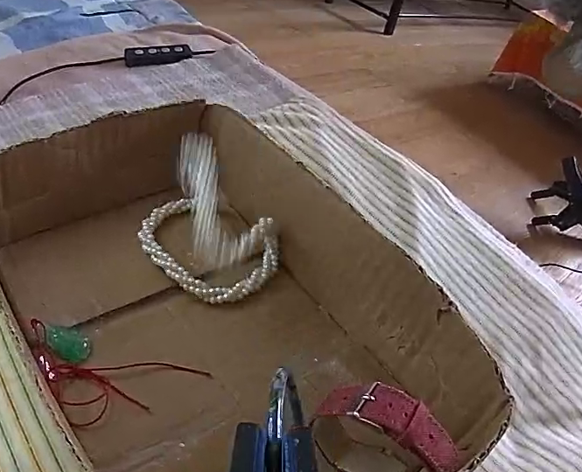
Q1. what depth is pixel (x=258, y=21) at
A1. About 158.9 centimetres

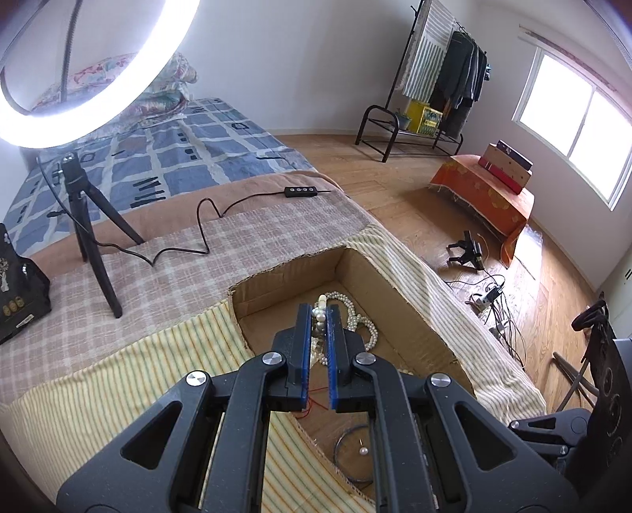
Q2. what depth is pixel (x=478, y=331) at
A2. About 32.2 centimetres

